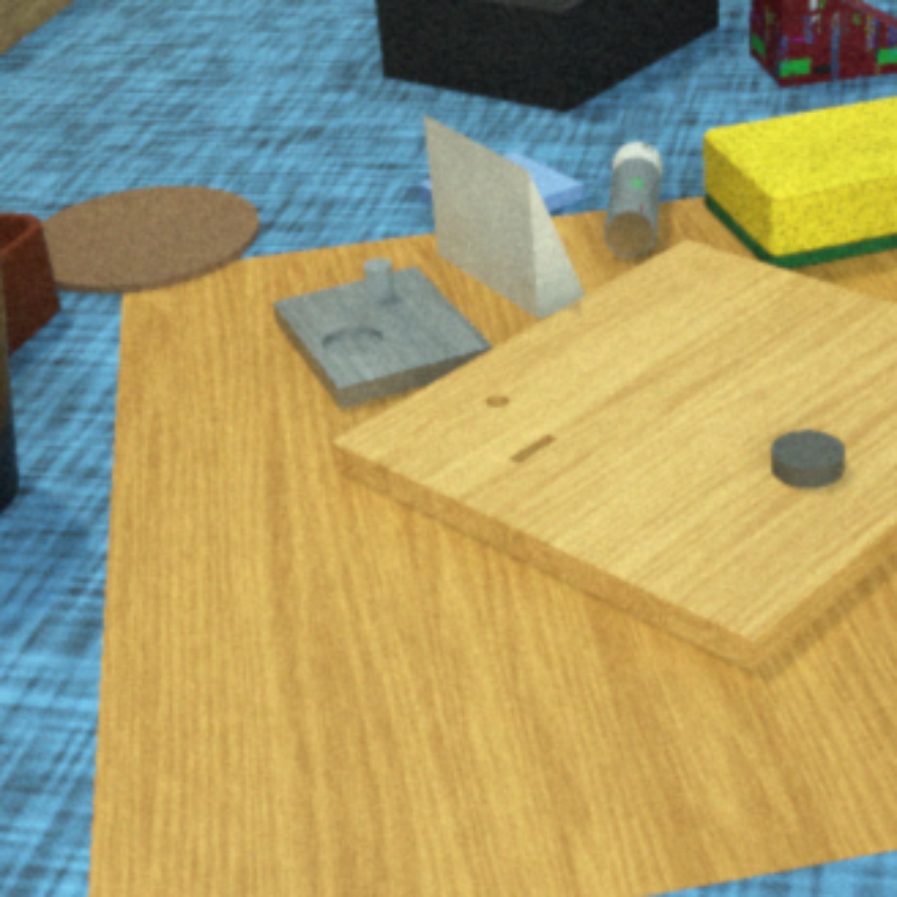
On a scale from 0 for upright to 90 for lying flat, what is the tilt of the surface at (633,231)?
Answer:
0 deg
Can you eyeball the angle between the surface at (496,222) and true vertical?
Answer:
0 deg
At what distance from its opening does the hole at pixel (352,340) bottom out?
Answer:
3 millimetres
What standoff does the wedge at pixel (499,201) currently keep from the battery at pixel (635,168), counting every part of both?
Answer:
28 millimetres
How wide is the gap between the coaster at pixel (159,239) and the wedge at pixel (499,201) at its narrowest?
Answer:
81 millimetres
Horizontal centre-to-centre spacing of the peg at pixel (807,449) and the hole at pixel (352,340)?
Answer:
181 millimetres
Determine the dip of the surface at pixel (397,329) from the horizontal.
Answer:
1 deg
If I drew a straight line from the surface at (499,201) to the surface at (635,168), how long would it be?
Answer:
92 millimetres
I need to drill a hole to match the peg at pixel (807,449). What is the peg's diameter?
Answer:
22 millimetres
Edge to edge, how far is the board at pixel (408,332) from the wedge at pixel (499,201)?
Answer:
20 millimetres
